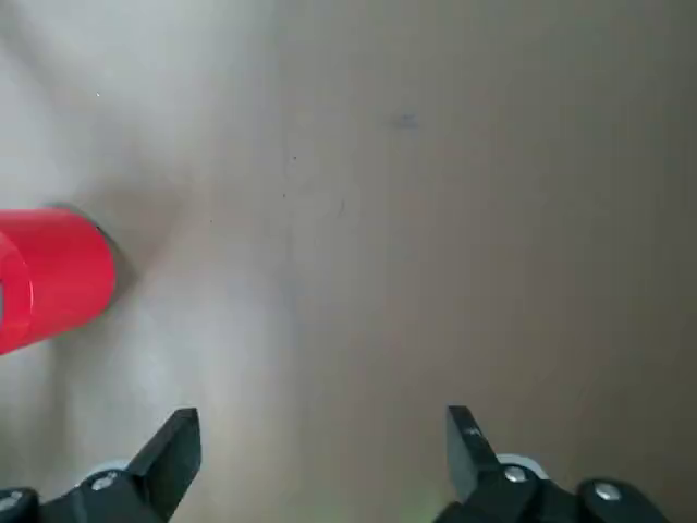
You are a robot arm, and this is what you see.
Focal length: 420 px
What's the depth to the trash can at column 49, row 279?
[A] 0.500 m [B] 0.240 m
A
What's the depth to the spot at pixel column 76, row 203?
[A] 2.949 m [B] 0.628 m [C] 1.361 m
B
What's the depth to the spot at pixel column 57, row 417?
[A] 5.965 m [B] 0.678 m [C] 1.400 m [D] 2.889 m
B
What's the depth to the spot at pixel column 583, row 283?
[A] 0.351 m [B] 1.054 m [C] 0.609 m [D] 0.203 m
C
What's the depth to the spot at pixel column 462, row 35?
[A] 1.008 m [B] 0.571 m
B
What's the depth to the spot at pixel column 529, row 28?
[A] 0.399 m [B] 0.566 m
B
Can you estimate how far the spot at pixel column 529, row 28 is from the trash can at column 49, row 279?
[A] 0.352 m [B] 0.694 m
B
